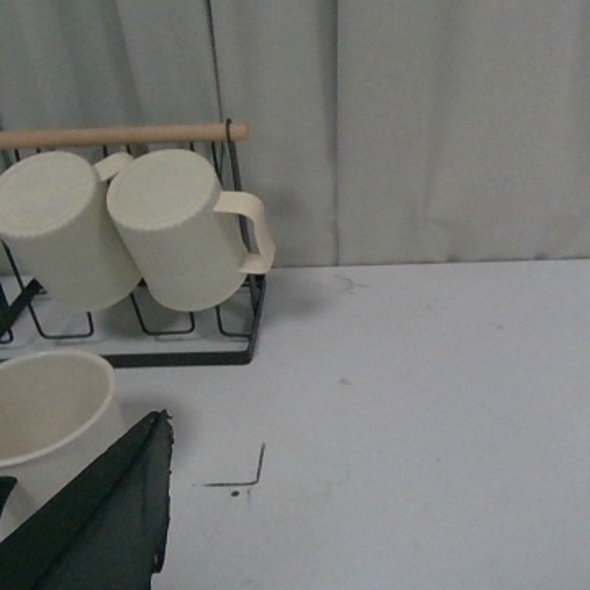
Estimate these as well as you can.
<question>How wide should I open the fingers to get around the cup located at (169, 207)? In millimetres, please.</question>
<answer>91 millimetres, roughly.</answer>
